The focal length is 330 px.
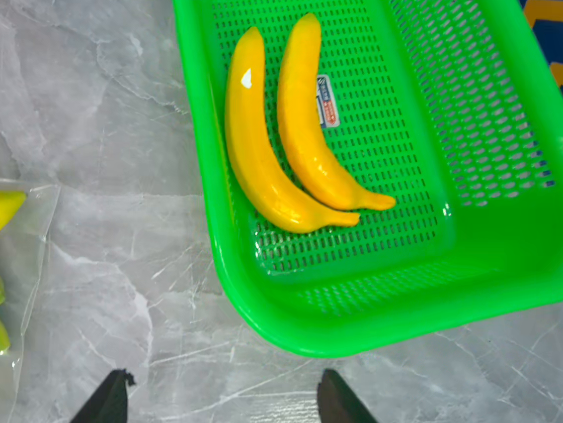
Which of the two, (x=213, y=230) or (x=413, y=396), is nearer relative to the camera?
(x=213, y=230)

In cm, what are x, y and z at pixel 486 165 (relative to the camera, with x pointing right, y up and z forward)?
(17.1, 3.7, 32.1)

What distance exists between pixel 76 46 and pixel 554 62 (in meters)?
0.52

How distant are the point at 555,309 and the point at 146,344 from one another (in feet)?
1.21

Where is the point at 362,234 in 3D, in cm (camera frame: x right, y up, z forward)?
(7.0, -1.9, 32.3)

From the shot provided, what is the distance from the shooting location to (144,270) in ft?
0.88

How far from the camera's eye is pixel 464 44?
32.4 centimetres

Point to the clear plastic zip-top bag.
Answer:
(30,236)

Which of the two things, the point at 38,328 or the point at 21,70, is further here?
the point at 21,70

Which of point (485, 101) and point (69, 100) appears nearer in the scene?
point (69, 100)

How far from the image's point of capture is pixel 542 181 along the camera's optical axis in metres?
0.28

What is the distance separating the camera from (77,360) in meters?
0.24

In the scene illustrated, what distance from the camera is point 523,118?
29.0 centimetres

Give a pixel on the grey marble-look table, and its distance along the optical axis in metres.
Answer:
(119, 86), 0.298 metres

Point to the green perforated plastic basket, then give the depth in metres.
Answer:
[479,313], 0.222 metres

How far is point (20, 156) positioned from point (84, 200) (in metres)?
0.07

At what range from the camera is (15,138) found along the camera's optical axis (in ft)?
0.86

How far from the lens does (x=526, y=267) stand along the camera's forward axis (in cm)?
26.9

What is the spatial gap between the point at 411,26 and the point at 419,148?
0.12 meters

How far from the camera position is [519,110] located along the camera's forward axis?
292mm

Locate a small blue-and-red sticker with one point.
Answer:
(324, 102)
